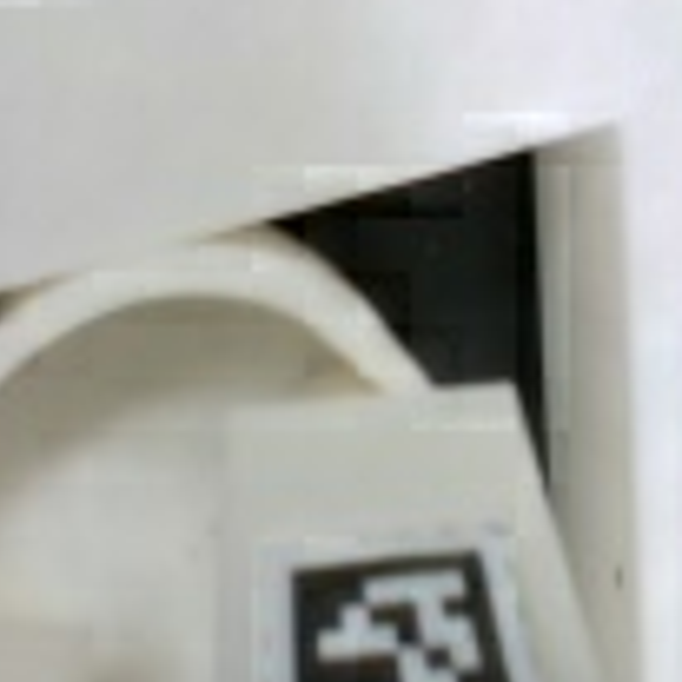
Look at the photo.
Comparing how far the round seat at 182,334 and the spot at 29,155 are from the camera, the nearer is the spot at 29,155.
Comparing how far the spot at 579,460 and the spot at 135,82 are from the camera, the nearer is the spot at 135,82.
Comparing how far the spot at 182,367 and the spot at 327,314 are from the camera, the nearer is the spot at 327,314.
Comparing how far the spot at 579,261 and the spot at 36,148 are from the camera, the nearer is the spot at 36,148.
